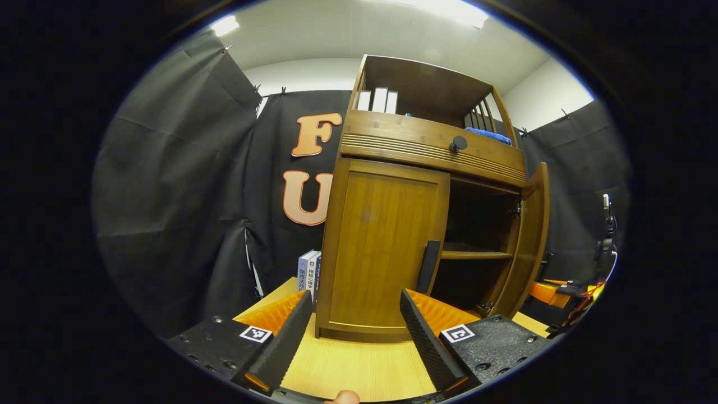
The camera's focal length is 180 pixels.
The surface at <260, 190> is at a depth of 93.3 cm.
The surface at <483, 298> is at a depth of 43.9 cm.
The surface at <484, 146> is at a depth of 38.9 cm.
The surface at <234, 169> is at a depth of 81.8 cm.
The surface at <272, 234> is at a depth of 96.9 cm.
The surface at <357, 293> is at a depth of 39.1 cm.
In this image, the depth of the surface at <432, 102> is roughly 74.5 cm.
